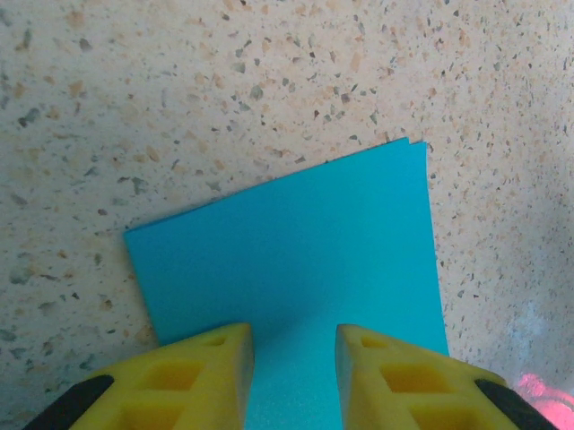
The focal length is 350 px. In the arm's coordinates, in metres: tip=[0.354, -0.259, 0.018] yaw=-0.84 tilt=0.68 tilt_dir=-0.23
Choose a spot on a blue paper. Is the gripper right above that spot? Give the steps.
Blue paper: at (324, 246)
Where the gripper would land: (277, 332)
Offset right in the image ≈ 0.016 m
Offset up in the image ≈ 0.024 m
Image right, in the arm's axes = (cos(yaw), sin(yaw)) = (cos(-0.84), sin(-0.84)) = (0.667, -0.745)
Image up, in the arm's axes = (-sin(yaw), cos(yaw)) = (0.745, 0.667)
Move = offset right × image right + offset up × image up = 0.016 × (0.667, -0.745) + 0.024 × (0.745, 0.667) = (0.029, 0.004) m
Goal = tip + move = (0.354, -0.259) + (0.029, 0.004) = (0.383, -0.255) m
Distance to move = √(0.029² + 0.004²) = 0.029 m
Lined up (within 0.02 m)? 0.029 ≥ 0.02, so no
